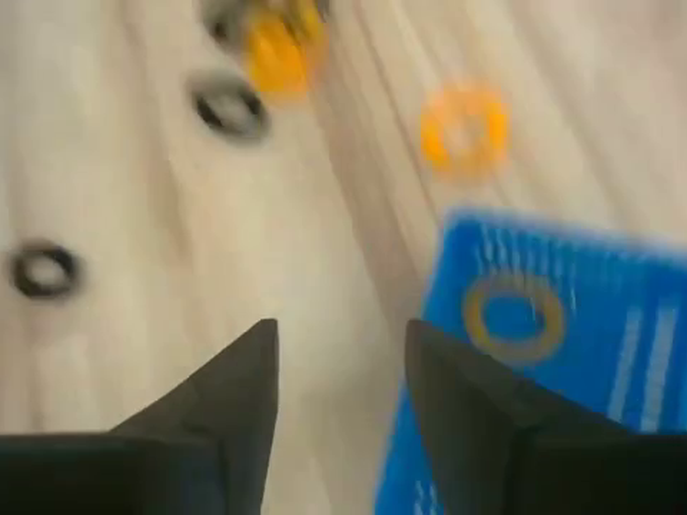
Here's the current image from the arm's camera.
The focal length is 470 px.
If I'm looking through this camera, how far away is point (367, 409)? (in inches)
Point (367, 409) sits about 10.8 in away.

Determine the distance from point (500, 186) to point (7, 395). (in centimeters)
It's about 36.5 cm.

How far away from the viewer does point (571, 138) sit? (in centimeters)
29.2 cm, roughly.

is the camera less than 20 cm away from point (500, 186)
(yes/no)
No

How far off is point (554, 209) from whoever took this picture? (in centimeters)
28.4 cm.

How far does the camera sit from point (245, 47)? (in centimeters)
It's roughly 34.0 cm from the lens.

